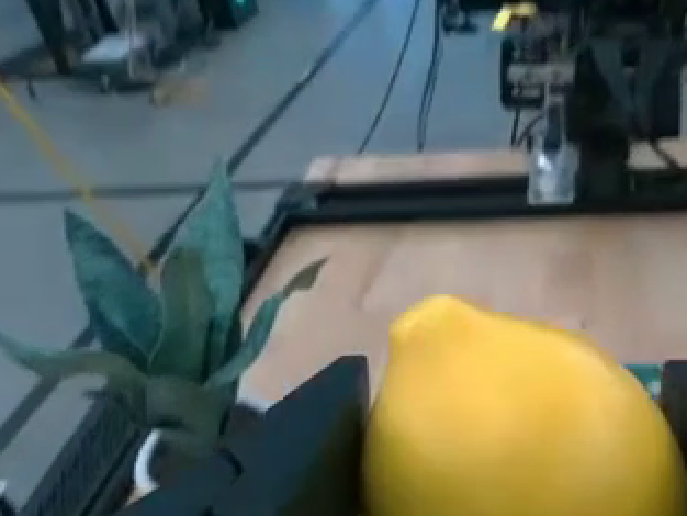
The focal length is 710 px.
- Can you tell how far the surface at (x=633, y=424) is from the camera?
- 83 mm.
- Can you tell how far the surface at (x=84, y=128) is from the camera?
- 3824 mm.
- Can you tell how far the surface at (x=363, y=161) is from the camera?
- 940 mm.
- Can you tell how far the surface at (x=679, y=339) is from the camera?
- 560 mm.
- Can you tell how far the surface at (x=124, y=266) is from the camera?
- 438 mm.
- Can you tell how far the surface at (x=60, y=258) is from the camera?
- 2711 mm.
